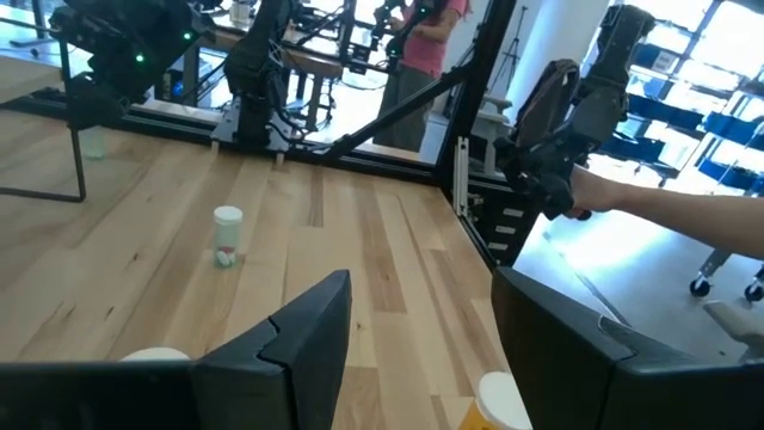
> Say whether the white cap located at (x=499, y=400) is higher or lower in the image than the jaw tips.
lower
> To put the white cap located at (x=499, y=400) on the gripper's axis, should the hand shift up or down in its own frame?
down
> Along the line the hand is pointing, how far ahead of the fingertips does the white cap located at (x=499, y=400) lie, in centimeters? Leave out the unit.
10.8
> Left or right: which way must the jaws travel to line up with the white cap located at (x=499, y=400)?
right
